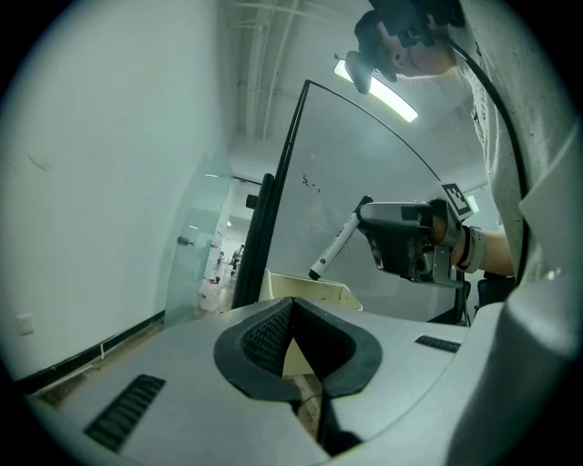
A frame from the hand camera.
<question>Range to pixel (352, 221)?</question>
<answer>175 mm</answer>
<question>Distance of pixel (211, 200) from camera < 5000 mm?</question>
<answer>yes</answer>
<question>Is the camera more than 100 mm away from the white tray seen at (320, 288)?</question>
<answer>yes</answer>
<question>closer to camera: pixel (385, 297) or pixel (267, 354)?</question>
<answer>pixel (267, 354)</answer>
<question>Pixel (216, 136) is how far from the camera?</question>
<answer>1772 mm</answer>
